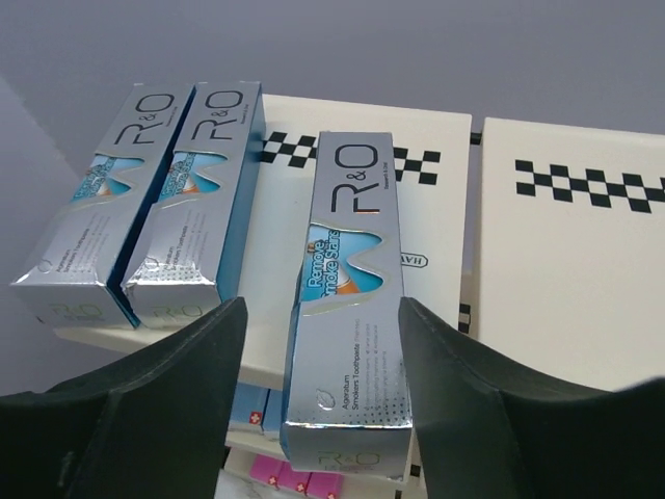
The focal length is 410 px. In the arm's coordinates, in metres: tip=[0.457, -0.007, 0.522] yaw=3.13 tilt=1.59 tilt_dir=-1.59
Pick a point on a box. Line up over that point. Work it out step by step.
Box: at (68, 283)
Spot straight below the gripper: (321, 343)
Error right in the image ~ -0.119 m
Error up in the image ~ 0.031 m
Image right, in the arm's axes = (cos(yaw), sin(yaw)) = (cos(3.13), sin(3.13)) = (-1.000, 0.012)
Image up, in the arm's axes = (-sin(yaw), cos(yaw)) = (-0.012, -1.000)
Move = error right * image right + error up * image up = -0.119 * (-1.000, 0.012) + 0.031 * (-0.012, -1.000) = (0.119, -0.032) m
Target = tip + move = (0.457, -0.007) + (0.119, -0.032) = (0.576, -0.039) m
Distance to move = sqrt(0.119**2 + (-0.032)**2) = 0.123 m
Lined up before the move (within 0.02 m)? 0.123 >= 0.02, so no
